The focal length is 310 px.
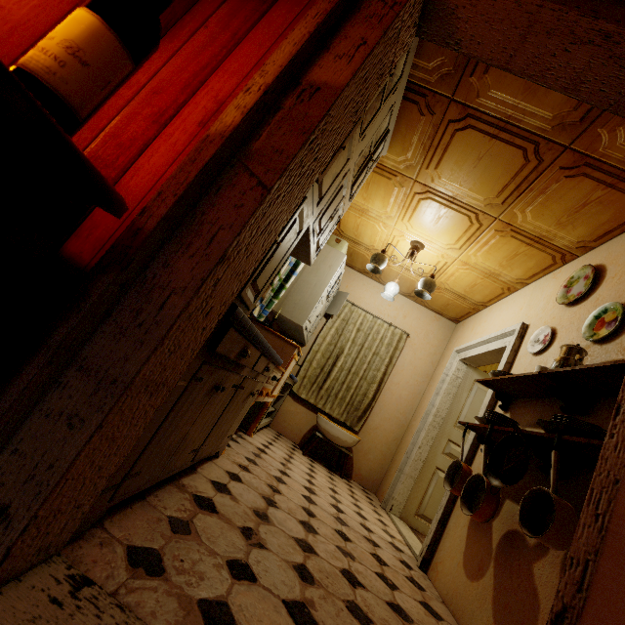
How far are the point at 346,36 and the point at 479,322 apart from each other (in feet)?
13.3

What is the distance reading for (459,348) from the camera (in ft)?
13.9

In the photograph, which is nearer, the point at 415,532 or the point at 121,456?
the point at 121,456

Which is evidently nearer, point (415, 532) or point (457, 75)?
point (457, 75)

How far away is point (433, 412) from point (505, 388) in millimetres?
1732

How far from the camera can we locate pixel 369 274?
5305 millimetres

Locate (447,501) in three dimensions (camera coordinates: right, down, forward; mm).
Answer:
(1114, 1557, 2574)

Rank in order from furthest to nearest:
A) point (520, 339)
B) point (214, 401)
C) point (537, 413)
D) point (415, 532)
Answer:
point (415, 532) > point (520, 339) > point (537, 413) > point (214, 401)

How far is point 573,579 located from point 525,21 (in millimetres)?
1660

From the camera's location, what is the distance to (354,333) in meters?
5.03

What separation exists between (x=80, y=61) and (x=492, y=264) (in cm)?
377

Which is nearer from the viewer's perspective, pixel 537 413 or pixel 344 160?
pixel 344 160

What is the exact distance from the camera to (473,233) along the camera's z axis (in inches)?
126

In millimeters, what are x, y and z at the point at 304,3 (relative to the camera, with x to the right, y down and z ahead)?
(-29, -1092, 1104)

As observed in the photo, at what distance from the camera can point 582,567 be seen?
73 cm

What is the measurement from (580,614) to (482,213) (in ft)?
9.55

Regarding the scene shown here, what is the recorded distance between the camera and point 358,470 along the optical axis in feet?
15.1

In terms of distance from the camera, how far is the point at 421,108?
93.2 inches

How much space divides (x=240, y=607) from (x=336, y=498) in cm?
223

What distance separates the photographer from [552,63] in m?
1.12

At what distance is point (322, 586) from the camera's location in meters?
1.42

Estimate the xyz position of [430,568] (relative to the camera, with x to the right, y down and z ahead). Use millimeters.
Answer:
(910, 1982, 2416)

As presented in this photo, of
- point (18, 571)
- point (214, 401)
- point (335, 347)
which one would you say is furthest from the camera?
point (335, 347)
